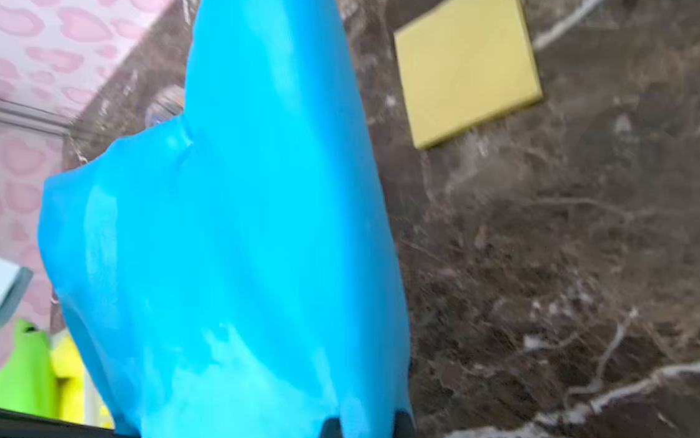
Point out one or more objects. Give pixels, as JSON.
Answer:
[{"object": "raincoat", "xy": [240, 249]}]

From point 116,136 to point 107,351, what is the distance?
511mm

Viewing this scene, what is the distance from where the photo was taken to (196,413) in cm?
15.6

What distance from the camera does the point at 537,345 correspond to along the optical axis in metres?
0.208

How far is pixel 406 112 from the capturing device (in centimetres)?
27.5

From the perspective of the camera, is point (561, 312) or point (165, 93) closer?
point (561, 312)

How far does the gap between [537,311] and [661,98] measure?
10.6 centimetres

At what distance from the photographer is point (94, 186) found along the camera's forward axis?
0.183m

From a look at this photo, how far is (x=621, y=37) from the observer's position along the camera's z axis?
0.641 feet

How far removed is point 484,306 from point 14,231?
874 mm

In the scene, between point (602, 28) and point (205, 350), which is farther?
point (602, 28)

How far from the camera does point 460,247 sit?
0.788 feet

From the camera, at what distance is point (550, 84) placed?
8.46 inches

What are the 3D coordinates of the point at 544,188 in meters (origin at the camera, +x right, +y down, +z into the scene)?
(0.099, -0.015, 0.213)

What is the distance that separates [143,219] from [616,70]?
0.220 metres

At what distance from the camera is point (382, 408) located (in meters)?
0.076

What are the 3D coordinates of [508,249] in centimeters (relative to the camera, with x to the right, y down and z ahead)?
(8.4, 1.5, 22.2)

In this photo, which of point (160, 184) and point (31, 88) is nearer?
point (160, 184)
